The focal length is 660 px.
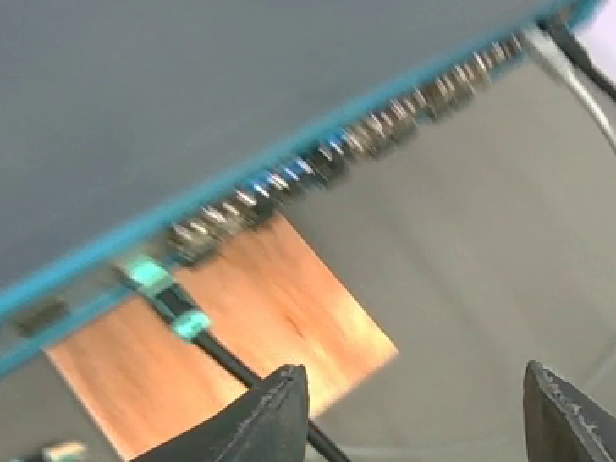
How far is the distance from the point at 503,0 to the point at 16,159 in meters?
0.228

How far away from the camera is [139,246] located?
240mm

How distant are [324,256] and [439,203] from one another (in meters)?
0.139

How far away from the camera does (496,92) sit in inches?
30.14

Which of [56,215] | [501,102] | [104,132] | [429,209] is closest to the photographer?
[56,215]

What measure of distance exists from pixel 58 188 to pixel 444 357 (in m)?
0.409

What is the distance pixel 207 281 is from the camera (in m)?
0.564

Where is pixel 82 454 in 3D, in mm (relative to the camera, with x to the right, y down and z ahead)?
(-159, 159, 483)

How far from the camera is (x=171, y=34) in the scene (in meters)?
0.280

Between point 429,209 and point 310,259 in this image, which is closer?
point 310,259

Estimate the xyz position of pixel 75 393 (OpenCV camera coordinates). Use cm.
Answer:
(-16.9, 12.0, 50.4)

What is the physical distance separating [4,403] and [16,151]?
0.320 meters

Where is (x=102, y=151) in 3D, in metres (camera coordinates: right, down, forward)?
(-0.070, -0.027, 0.247)

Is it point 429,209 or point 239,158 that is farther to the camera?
point 429,209

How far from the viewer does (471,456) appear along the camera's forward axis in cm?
52.4

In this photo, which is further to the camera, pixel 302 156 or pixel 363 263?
pixel 363 263

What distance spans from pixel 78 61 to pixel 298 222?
14.51 inches

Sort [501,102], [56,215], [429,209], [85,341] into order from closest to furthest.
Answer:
1. [56,215]
2. [85,341]
3. [429,209]
4. [501,102]

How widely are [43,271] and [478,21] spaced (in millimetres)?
218

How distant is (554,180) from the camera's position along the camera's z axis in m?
0.708

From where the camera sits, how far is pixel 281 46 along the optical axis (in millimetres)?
285

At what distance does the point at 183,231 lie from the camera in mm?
244

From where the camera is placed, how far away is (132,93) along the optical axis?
262 mm
